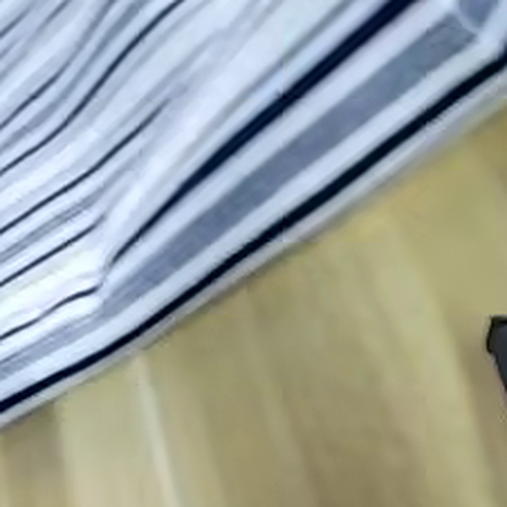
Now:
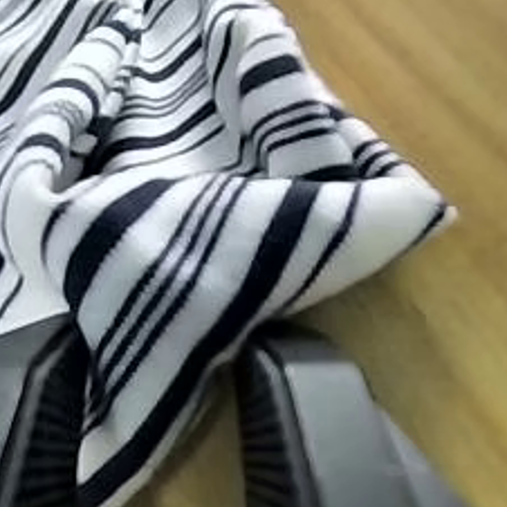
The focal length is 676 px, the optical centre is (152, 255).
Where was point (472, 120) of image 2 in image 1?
out of view
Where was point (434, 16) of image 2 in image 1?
out of view
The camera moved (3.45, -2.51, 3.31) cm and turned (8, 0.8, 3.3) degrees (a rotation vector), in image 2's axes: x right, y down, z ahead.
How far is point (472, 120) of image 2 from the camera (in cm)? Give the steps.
Match in image 1: out of view, so can't triangulate
Depth by eye ~ 8.9 cm
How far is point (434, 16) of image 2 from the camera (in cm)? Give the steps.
Match in image 1: out of view, so can't triangulate
Depth by eye ~ 9.9 cm
